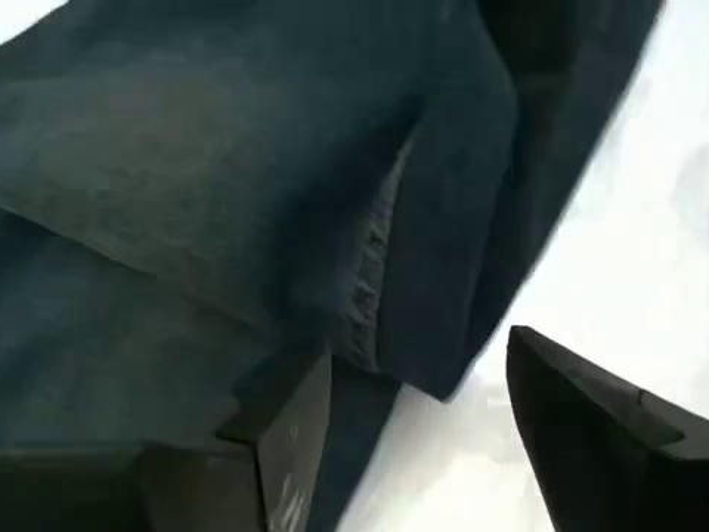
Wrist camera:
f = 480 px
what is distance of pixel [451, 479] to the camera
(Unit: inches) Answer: 7.5 inches
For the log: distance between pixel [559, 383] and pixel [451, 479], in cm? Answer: 13.2 centimeters
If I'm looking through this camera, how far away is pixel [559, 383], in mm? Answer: 78 millimeters
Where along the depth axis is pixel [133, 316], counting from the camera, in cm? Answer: 19.8 centimeters
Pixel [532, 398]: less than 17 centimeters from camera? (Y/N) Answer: Y
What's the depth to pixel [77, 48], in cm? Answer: 18.1 centimeters
